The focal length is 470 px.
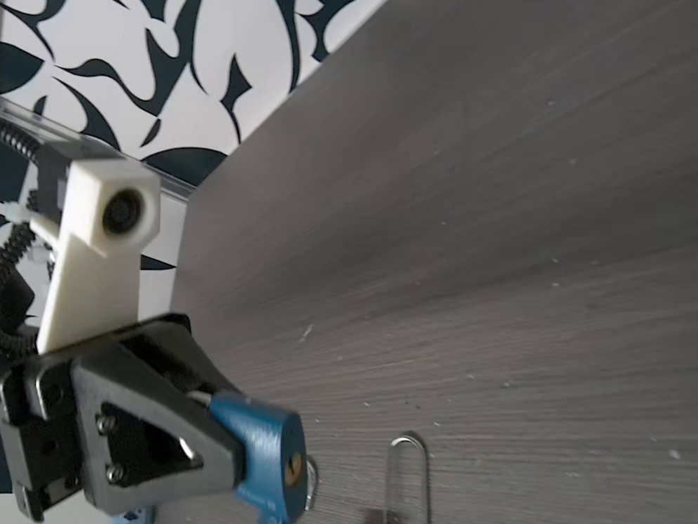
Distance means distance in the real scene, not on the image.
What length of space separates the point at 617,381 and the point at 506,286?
0.271ft

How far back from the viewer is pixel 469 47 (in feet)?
1.41

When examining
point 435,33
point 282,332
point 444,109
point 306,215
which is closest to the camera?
point 444,109

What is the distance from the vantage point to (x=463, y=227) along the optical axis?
0.37 meters

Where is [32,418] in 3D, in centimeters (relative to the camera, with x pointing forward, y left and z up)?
(16.3, 12.6, -5.8)

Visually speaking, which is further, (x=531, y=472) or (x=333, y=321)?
(x=333, y=321)

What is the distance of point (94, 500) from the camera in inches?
6.94

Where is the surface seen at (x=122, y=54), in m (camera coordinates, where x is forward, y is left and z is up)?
(0.673, 0.337, 0.287)

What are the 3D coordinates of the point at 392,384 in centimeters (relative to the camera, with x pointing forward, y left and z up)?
(36.9, -3.0, -8.9)

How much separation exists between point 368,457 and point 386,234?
0.579 feet

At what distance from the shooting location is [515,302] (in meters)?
0.32

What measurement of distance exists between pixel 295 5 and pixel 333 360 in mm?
425

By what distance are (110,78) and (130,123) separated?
9.7cm

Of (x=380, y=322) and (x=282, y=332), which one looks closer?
(x=380, y=322)

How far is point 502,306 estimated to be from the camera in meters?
0.33

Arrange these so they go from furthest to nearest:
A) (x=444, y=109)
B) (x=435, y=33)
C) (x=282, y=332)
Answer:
1. (x=282, y=332)
2. (x=435, y=33)
3. (x=444, y=109)

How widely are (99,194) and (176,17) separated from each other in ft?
1.82

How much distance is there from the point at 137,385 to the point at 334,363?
10.72 inches

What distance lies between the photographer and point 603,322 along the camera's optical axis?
28.0 centimetres

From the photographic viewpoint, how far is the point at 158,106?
766mm

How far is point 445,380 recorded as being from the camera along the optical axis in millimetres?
337

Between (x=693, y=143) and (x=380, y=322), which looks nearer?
(x=693, y=143)

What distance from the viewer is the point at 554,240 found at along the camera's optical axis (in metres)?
0.32
